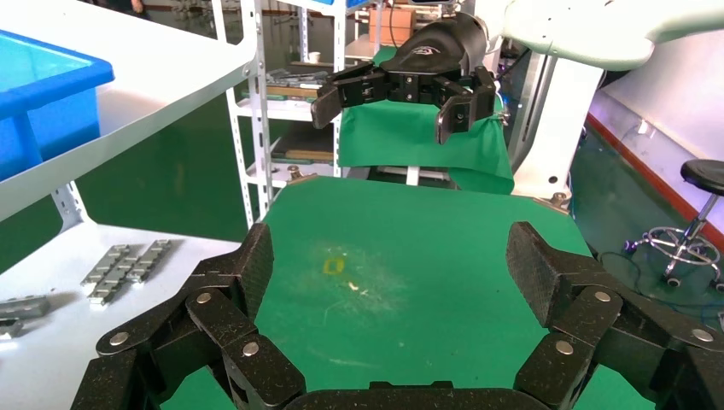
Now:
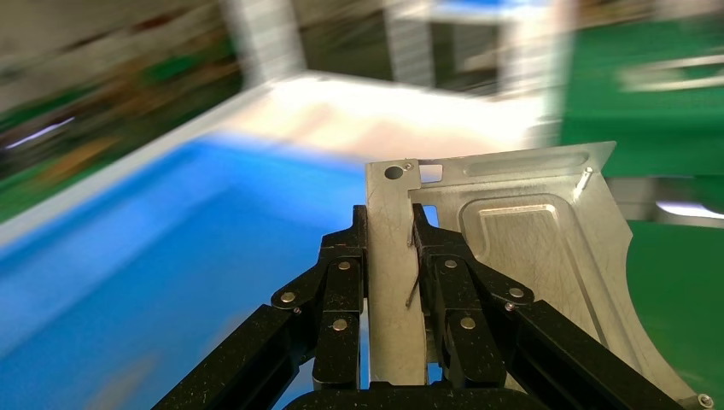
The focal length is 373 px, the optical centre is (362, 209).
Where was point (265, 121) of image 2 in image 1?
out of view
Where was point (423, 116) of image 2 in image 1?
[151, 35]
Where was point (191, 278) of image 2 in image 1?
out of view
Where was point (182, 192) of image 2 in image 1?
out of view
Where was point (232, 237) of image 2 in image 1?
out of view
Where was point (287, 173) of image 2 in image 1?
out of view
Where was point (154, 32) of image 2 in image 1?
out of view
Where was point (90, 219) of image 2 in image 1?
out of view
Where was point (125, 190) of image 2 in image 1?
out of view
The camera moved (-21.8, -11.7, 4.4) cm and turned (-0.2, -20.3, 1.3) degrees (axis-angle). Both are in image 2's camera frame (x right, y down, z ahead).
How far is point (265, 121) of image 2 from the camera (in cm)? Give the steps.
Match in image 1: out of view, so can't triangulate
Estimated depth ≈ 65.7 cm
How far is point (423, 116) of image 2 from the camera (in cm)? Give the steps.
Match in image 1: (151, 35)
Lens distortion: small
Corrected for the turn = (151, 35) rotated by (0.2, 20.3, -1.3) degrees = (298, 57)
Disparity in x = 298 - 423 = -125 px
Pixels from centre = 298 - 362 = -64 px
Depth = (focal length × move right - pixels from centre × move ahead) / disparity = (373 × (-21.8) - (-64) × 4.4) / (-125) = (-8131.4 - (-281.6)) / (-125) = -7849.8 / (-125) = 62.8 cm
